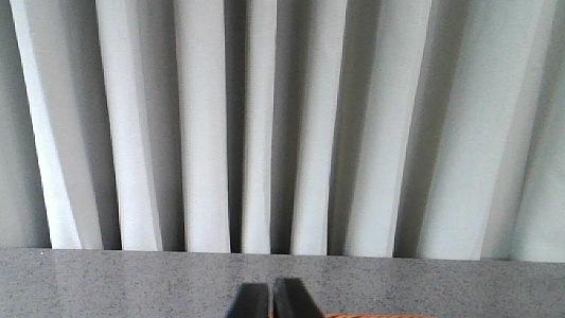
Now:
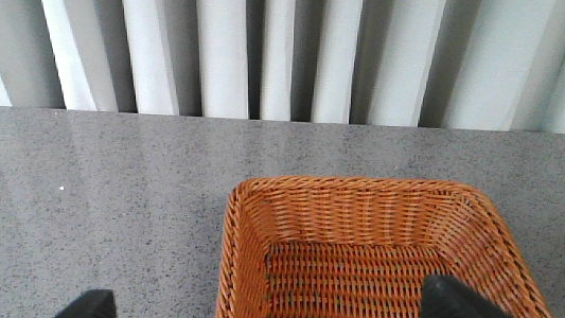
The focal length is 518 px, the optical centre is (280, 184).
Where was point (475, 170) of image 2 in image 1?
[450, 300]
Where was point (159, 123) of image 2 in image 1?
[143, 259]
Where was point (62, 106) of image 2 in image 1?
[48, 245]
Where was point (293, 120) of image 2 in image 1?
[273, 252]
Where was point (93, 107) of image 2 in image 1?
[79, 245]
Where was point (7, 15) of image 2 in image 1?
[3, 162]
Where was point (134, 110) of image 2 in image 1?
[118, 247]
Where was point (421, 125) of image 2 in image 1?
[396, 255]
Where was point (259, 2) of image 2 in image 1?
[239, 147]
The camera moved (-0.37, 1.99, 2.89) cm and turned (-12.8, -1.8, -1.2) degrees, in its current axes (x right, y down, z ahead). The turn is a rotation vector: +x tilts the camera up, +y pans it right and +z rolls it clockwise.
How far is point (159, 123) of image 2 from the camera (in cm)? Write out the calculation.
Match in image 1: (143, 259)
Lens distortion: small
Without the rotation = (143, 259) rotated by (12.8, 1.8, 1.2) degrees = (161, 140)
Parallax in y = 140 - 123 = 17 px
Pixels from centre = 140 - 184 = -44 px
Depth = (focal length × move down - pixels from centre × move ahead) / parallax = (518 × 1.99 - (-44) × 2.89) / 17 = (1030.82 - (-127.16)) / 17 = 1157.98 / 17 = 68.1 cm
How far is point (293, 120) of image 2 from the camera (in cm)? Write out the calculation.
Match in image 1: (273, 252)
Lens distortion: small
Without the rotation = (273, 252) rotated by (12.8, 1.8, 1.2) degrees = (289, 136)
Parallax in y = 136 - 120 = 16 px
Pixels from centre = 136 - 184 = -48 px
Depth = (focal length × move down - pixels from centre × move ahead) / parallax = (518 × 1.99 - (-48) × 2.89) / 16 = (1030.82 - (-138.72)) / 16 = 1169.54 / 16 = 73.1 cm
